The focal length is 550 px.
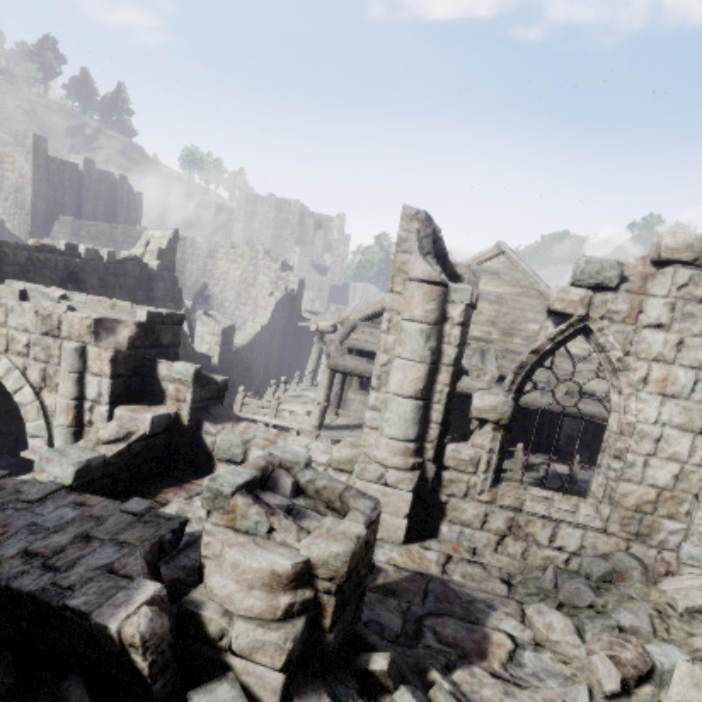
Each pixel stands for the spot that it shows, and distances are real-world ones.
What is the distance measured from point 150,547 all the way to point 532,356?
654cm

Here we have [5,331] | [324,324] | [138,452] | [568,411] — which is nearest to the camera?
[138,452]

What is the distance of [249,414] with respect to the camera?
16.0 meters

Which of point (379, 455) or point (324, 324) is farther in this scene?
point (324, 324)

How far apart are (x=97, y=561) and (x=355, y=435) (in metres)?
11.5

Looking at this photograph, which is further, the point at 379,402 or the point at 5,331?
the point at 5,331

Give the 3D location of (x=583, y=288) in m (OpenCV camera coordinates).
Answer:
(3.59, -0.91, 8.55)

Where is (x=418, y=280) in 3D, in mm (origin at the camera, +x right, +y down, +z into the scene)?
(1065, -1062, 8755)

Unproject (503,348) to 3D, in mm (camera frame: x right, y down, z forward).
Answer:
(4730, -3, 16947)

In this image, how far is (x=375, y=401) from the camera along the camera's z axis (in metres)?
9.30

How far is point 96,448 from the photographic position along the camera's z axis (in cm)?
891

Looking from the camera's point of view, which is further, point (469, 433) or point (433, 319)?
point (469, 433)

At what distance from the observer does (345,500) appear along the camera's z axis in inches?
214

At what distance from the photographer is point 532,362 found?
8.84 meters

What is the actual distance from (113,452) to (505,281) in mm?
12526

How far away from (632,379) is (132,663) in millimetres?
7792

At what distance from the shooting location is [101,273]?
17541 mm

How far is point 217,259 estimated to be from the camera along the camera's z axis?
3605 centimetres

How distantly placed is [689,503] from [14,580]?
29.3 ft

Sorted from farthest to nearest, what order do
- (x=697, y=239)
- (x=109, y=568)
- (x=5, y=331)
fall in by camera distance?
(x=5, y=331) → (x=697, y=239) → (x=109, y=568)

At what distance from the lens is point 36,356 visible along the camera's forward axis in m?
10.2

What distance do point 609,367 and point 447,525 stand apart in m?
3.75

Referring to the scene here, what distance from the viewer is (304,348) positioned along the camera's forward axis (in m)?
36.1
